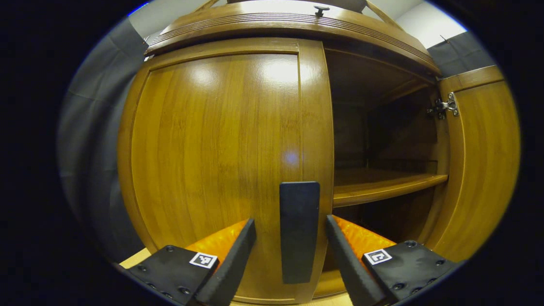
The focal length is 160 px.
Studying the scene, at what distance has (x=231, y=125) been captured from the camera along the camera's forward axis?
145 millimetres

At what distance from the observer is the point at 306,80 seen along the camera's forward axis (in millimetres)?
146

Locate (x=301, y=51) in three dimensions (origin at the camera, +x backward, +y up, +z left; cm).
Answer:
(-14.7, 13.8, -3.2)

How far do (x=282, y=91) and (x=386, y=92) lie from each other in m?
0.328

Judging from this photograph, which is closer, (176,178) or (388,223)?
(176,178)

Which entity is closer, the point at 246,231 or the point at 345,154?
the point at 246,231

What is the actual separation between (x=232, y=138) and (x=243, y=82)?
0.069 m

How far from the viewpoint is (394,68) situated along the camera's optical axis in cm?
16.0

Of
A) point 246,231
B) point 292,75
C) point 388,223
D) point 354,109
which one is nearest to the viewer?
point 246,231

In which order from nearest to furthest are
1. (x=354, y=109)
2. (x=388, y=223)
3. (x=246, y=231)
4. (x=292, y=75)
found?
1. (x=246, y=231)
2. (x=292, y=75)
3. (x=388, y=223)
4. (x=354, y=109)

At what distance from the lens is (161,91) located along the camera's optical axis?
14.1 cm

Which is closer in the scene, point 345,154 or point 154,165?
point 154,165

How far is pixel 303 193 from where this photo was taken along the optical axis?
0.128 metres

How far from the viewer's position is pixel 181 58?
0.464 ft

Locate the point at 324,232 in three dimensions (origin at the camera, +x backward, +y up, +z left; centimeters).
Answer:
(-13.6, -9.4, -5.2)

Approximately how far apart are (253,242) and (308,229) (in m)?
0.057

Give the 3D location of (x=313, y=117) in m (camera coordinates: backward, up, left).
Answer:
(-0.146, 0.040, -0.041)

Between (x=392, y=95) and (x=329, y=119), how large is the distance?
0.324 m

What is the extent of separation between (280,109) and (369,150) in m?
0.485

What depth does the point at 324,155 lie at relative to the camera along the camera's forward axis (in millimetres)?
144

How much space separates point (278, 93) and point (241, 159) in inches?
3.26

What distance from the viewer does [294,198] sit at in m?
0.128

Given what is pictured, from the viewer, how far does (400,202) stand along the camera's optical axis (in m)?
0.298
